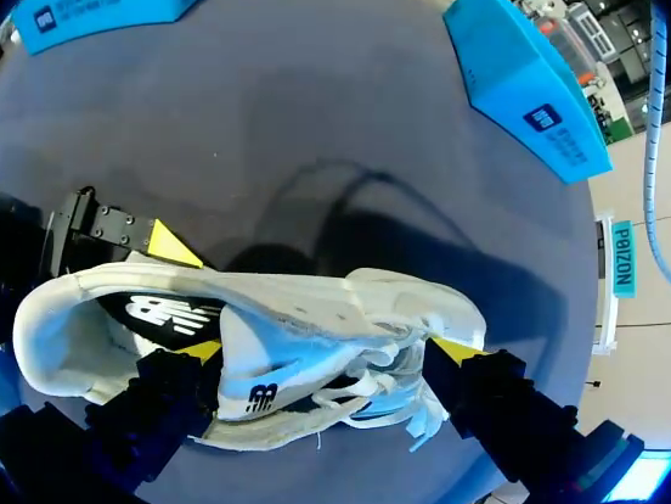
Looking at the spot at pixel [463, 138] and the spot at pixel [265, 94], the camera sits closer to the spot at pixel [265, 94].
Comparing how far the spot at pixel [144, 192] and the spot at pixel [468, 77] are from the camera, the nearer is the spot at pixel [144, 192].
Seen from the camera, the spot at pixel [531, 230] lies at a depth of 0.299 m.
